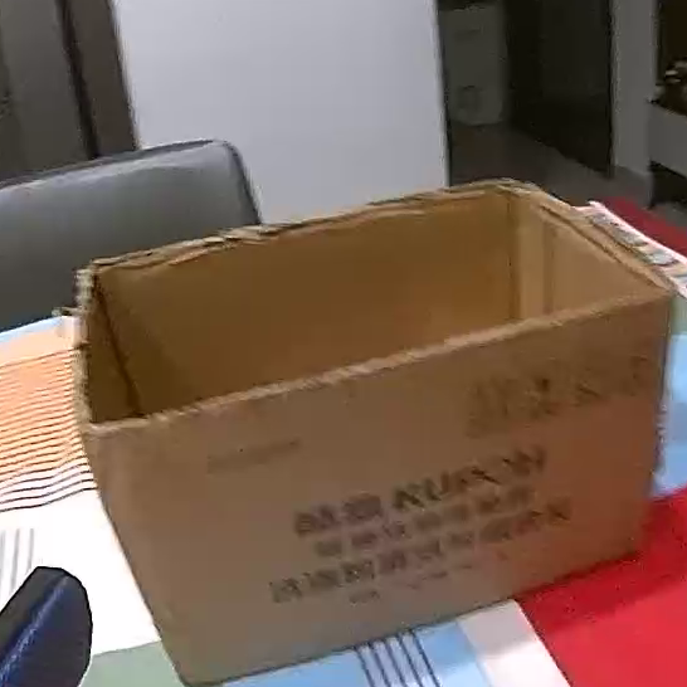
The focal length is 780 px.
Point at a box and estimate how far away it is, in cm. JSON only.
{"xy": [365, 424], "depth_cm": 27.1}
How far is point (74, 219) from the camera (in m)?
0.708
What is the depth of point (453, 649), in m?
0.335
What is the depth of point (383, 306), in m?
0.418
